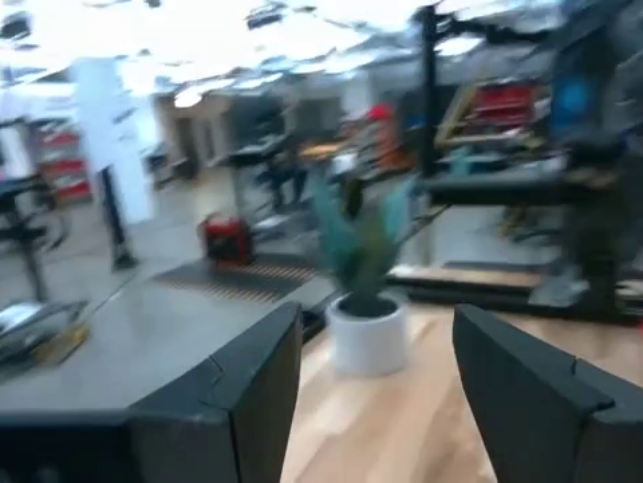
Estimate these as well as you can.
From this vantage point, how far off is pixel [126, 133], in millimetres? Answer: About 4488 millimetres.
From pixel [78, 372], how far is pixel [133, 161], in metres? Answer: Around 2.797 metres.
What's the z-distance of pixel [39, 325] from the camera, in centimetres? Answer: Around 283.6 centimetres.
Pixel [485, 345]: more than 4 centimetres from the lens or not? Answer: yes
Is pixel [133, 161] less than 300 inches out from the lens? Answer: yes
